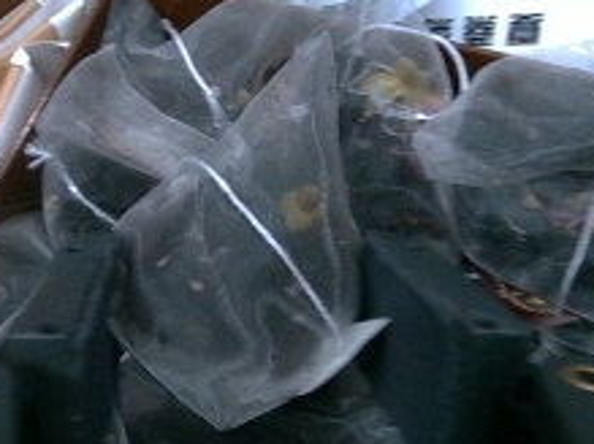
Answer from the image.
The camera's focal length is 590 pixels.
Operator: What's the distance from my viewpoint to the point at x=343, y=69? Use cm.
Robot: It's about 11.4 cm away.
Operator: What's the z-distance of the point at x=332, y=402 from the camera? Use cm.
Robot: About 9.5 cm.
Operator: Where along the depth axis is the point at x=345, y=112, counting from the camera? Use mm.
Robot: 113 mm from the camera.
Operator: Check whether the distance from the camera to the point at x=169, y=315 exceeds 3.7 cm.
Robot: yes
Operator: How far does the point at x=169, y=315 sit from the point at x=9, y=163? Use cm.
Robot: Estimated: 4.7 cm.
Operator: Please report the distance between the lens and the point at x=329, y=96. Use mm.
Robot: It's 105 mm away.
